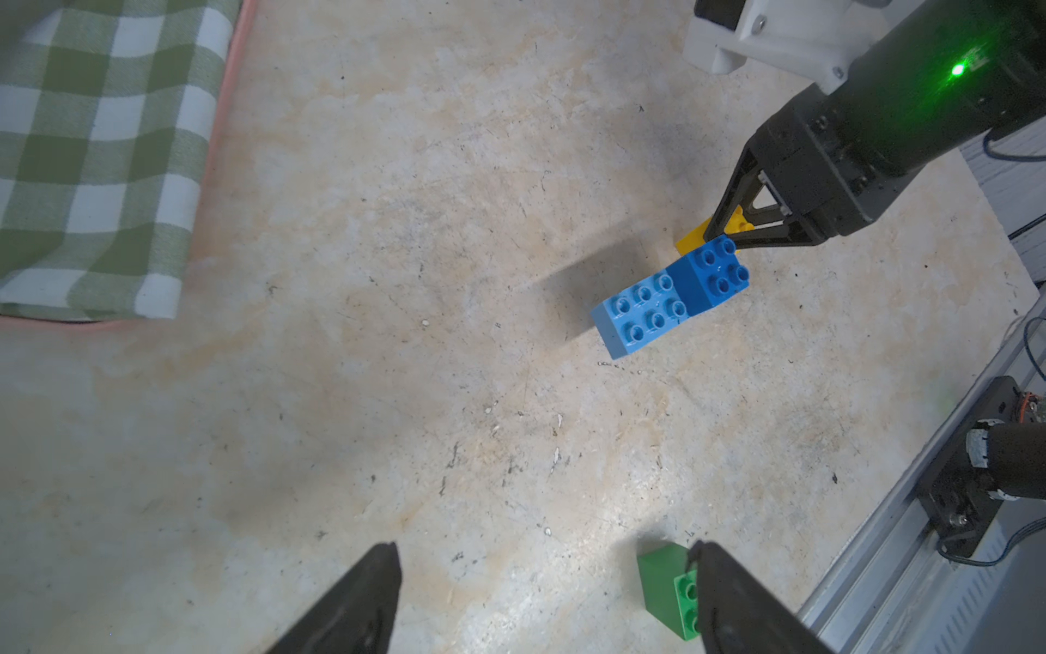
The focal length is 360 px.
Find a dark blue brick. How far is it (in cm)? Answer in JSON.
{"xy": [710, 277], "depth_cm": 20.2}
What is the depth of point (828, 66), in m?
0.168
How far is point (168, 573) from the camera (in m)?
0.168
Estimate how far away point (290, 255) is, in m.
0.207
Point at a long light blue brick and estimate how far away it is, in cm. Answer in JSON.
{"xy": [639, 316], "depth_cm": 20.3}
